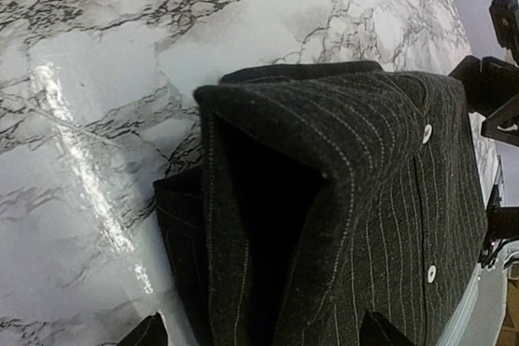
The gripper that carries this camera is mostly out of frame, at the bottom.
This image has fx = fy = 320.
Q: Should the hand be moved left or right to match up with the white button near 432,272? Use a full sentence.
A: Compared with the jaws, the white button near 432,272 is off to the right.
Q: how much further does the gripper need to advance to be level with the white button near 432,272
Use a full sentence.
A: The axial distance from the jaws to the white button near 432,272 is 70 mm.
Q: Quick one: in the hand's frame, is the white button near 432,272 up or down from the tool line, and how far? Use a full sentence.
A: The TCP, moving up or down in the end effector's frame to center on the white button near 432,272, needs to go 47 mm down.
